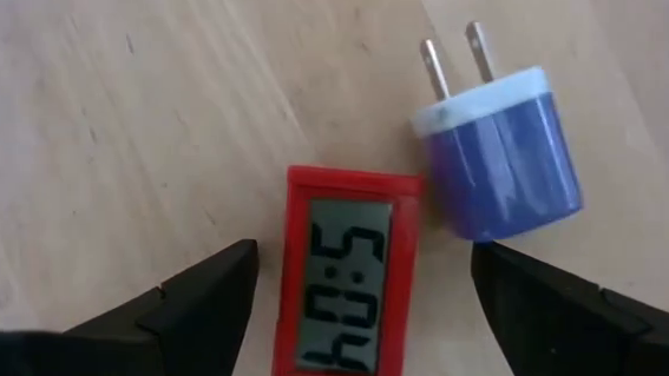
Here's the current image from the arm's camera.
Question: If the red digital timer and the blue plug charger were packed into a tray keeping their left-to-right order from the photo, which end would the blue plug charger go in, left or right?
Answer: Right.

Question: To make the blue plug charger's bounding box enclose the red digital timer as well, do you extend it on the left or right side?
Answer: Left.

